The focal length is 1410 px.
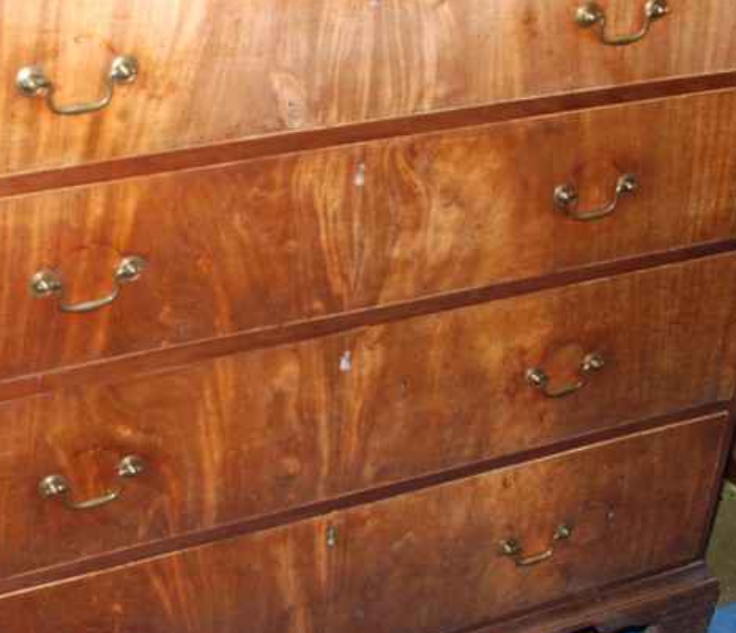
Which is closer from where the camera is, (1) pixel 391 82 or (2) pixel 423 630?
(1) pixel 391 82

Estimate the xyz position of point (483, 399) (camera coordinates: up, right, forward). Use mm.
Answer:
(-99, 137, 1697)

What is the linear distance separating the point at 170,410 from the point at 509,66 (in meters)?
0.51

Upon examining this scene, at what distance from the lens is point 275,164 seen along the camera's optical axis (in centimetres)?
141

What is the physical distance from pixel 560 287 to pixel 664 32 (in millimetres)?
310

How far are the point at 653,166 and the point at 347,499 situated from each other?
524 mm

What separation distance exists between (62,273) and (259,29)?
301mm

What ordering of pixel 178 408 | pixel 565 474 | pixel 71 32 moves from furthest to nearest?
pixel 565 474
pixel 178 408
pixel 71 32

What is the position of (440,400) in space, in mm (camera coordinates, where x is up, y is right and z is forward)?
(-99, 85, 1665)

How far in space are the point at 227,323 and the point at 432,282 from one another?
0.25 metres

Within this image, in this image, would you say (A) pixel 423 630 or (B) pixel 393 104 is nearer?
(B) pixel 393 104

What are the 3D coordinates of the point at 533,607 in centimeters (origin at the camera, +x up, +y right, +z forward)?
(-40, 23, 193)

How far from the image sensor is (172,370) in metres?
1.47

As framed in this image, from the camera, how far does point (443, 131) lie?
1489 mm

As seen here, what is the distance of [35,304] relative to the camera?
1.35 m

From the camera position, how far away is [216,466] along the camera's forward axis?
155 centimetres

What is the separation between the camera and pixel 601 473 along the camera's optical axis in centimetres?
185

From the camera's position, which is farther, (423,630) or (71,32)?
(423,630)

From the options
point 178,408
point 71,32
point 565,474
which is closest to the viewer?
point 71,32

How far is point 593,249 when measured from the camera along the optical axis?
1.66 m

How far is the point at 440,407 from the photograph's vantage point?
1.67 metres

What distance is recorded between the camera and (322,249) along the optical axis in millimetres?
1489

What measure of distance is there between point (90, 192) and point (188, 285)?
156mm
